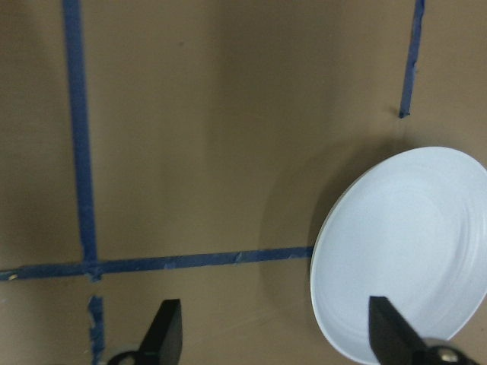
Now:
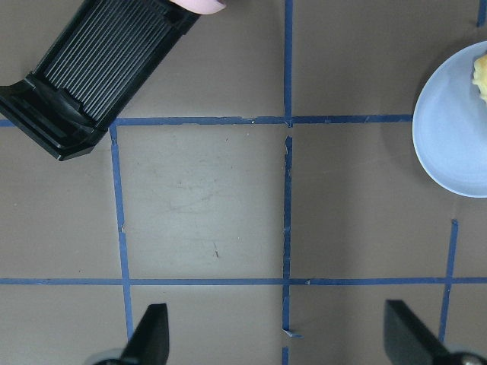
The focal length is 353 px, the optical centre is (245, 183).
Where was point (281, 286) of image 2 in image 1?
out of view
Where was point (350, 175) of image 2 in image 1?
[211, 347]
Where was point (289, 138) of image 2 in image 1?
[96, 299]
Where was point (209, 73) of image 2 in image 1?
out of view
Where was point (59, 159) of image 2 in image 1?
out of view
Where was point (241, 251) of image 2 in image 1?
out of view
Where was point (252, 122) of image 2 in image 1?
[11, 278]
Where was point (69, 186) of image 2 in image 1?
out of view
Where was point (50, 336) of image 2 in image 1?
out of view
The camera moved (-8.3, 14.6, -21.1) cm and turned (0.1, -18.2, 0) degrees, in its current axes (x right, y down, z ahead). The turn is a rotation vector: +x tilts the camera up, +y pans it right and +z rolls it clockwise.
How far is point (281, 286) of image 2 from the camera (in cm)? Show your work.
In image 1: out of view, so can't triangulate
Depth by eye ≈ 53.1 cm
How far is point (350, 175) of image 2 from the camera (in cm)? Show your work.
In image 1: (211, 347)
Lens distortion: small
Without the rotation = (211, 347) rotated by (-0.1, 18.2, 0) degrees = (325, 351)
Disparity in y = 351 - 175 = 176 px
Pixels from centre = 351 - 183 = 168 px
Depth = (focal length · move down - pixels from centre · move ahead) / disparity = (353 · 14.6 - 168 · (-21.1)) / 176 = (5153.8 - (-3544.8)) / 176 = 8698.6 / 176 = 49.4 cm
